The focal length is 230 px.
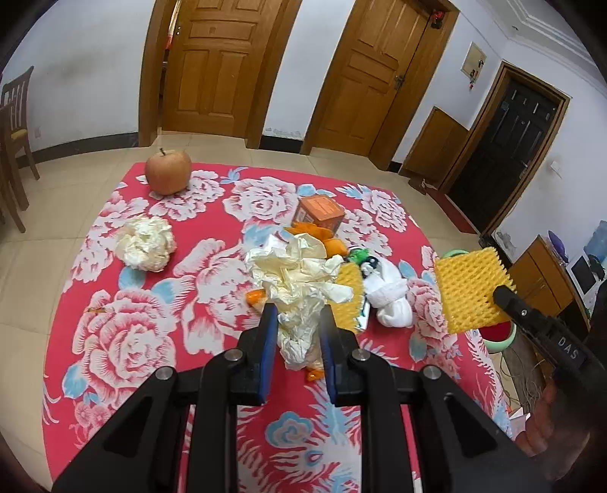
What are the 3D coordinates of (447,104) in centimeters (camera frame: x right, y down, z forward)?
(150.5, -150.3, 167.9)

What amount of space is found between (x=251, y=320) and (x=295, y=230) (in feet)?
0.330

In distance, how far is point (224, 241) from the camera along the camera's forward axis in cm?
26.3

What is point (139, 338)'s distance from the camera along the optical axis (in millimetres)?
156

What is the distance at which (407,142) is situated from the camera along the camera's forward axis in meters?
2.009

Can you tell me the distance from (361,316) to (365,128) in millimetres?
2337

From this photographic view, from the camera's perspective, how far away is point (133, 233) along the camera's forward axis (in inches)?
7.17

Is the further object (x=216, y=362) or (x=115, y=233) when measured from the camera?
(x=115, y=233)

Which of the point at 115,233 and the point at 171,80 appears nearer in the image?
the point at 115,233

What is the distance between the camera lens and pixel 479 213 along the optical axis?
6.850 feet

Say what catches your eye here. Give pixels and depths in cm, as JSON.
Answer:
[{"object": "red floral tablecloth", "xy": [125, 341], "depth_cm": 14.9}, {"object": "white wad", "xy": [391, 300], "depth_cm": 21.8}, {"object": "crumpled cream paper wad", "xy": [300, 281], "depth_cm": 12.5}, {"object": "apple", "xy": [168, 171], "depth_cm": 25.6}, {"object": "orange box", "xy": [321, 212], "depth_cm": 27.7}]

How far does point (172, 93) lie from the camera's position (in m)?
1.369

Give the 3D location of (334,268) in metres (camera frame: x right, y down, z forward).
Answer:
(0.019, 0.010, 0.131)

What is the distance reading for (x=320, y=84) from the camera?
4.663 ft

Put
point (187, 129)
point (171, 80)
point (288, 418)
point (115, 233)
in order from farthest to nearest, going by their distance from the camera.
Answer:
point (187, 129) > point (171, 80) > point (115, 233) > point (288, 418)

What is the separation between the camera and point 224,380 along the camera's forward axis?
2.39 inches

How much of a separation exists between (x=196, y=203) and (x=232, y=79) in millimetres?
1724

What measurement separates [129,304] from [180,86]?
6.509 ft
